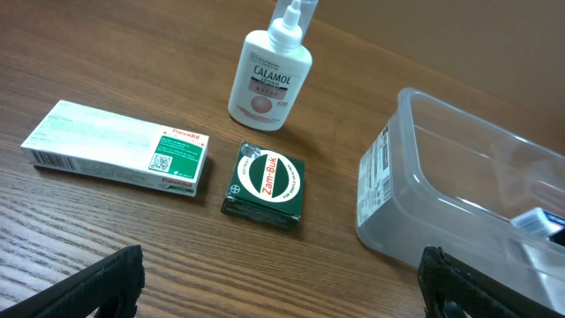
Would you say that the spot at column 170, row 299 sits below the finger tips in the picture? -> yes
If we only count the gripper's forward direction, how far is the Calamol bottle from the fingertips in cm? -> ~19.0 cm
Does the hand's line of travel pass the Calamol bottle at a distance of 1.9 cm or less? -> no
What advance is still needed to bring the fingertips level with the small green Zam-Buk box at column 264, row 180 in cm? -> ~13.5 cm
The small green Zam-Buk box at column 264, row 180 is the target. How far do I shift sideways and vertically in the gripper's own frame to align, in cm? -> 1.5 cm left and 4.8 cm down
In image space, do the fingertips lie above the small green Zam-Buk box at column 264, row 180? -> no
